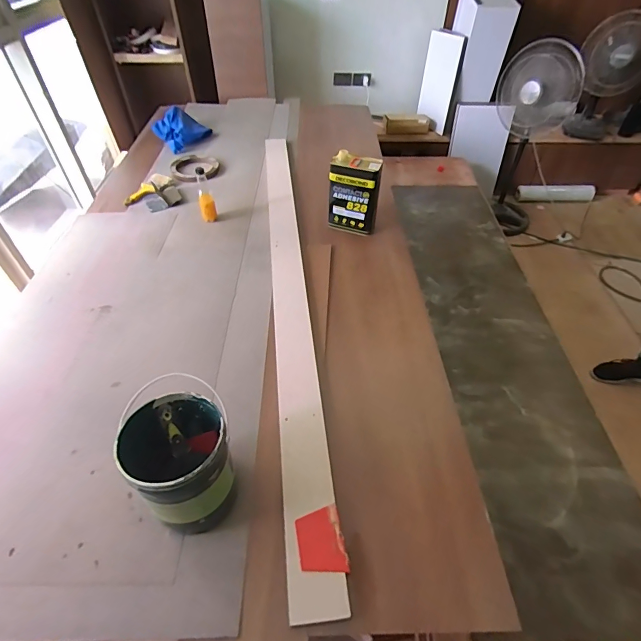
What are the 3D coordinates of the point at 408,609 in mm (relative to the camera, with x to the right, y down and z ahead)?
(150, 493, 670)

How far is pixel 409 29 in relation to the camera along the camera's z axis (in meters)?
2.265

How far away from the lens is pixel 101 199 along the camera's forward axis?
158.0 centimetres

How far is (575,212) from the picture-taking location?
2390mm

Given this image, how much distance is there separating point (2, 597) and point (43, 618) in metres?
0.096

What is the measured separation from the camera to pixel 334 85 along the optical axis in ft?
7.962

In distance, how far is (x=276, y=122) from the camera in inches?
78.83

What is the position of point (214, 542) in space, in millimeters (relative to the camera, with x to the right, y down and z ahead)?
(-198, 418, 737)

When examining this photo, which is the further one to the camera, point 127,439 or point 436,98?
point 436,98

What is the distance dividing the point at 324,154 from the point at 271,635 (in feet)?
5.801

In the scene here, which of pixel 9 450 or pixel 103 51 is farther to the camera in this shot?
pixel 103 51

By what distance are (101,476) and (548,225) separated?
8.141 ft

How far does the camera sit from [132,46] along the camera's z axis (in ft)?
6.844

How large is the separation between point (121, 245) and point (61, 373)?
49.1 centimetres

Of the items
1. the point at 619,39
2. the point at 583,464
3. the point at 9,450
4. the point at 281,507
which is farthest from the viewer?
the point at 619,39

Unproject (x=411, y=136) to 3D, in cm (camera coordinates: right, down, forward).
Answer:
(55.4, -111.2, 237.7)

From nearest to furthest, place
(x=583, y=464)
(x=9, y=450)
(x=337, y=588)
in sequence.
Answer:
(x=337, y=588) < (x=9, y=450) < (x=583, y=464)

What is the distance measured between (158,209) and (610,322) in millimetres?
2012

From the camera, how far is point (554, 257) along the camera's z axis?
83.53 inches

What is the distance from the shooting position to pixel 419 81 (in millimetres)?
2431

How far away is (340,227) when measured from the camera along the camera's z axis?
139.7 cm

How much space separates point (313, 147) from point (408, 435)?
1514mm
